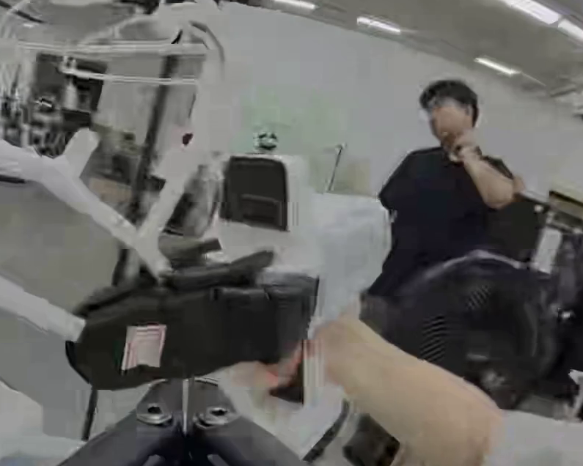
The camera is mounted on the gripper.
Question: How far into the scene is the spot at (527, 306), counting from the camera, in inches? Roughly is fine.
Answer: 26 inches

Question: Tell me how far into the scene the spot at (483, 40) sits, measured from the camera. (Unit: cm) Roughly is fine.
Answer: 425 centimetres

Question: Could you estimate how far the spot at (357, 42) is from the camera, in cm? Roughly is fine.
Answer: 467 centimetres

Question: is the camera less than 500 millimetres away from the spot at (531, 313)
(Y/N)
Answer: N

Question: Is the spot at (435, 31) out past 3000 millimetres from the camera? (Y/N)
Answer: Y

